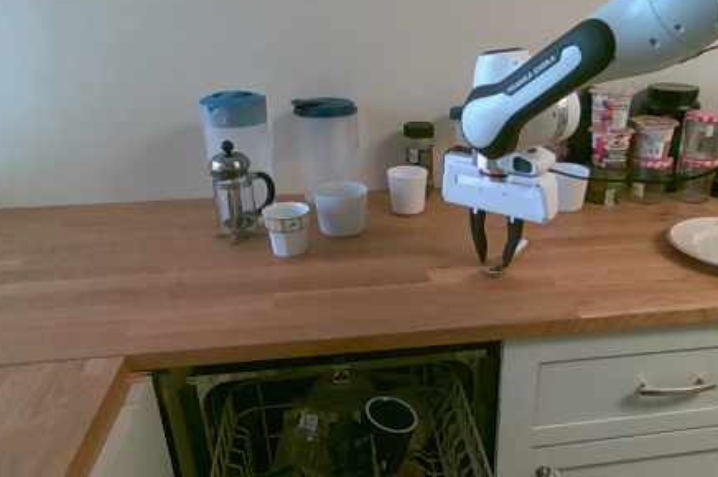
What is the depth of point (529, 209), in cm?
102.7
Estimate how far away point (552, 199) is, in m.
1.015
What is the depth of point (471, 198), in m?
1.086
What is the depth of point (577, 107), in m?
0.918
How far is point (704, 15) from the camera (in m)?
0.670
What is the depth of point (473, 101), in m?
0.872
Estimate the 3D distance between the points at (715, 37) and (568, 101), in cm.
23.7
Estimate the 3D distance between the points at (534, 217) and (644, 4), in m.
0.387
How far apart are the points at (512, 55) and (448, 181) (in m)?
0.242
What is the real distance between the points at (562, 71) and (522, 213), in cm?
30.4
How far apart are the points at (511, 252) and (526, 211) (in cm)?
8.6
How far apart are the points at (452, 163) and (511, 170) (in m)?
0.123
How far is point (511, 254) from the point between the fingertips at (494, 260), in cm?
4.7
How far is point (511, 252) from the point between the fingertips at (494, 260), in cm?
4.9
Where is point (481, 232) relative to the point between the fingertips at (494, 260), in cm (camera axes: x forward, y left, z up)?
-1.0, 2.3, 4.7
